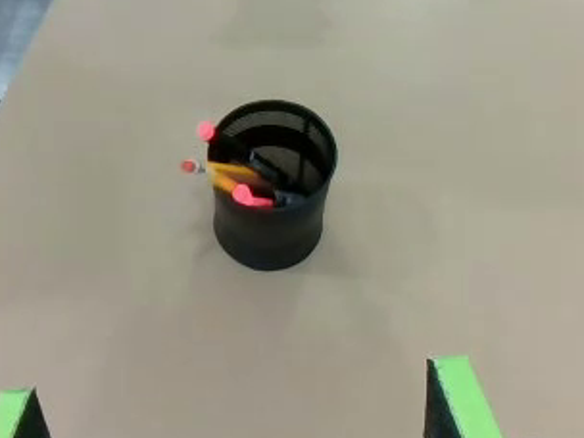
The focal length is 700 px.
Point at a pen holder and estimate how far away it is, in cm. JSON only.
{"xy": [289, 143], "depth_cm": 48.4}
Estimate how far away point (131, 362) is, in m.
0.48
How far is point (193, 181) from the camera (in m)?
0.54
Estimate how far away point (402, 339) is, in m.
0.48
